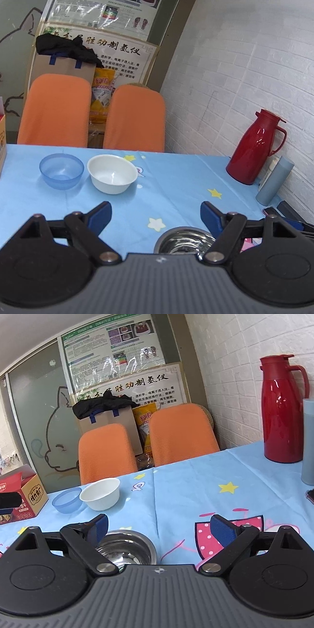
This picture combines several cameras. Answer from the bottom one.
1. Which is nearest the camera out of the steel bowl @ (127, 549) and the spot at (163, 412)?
The steel bowl @ (127, 549)
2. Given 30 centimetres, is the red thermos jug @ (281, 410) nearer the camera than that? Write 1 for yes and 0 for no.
0
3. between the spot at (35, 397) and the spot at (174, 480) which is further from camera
The spot at (35, 397)
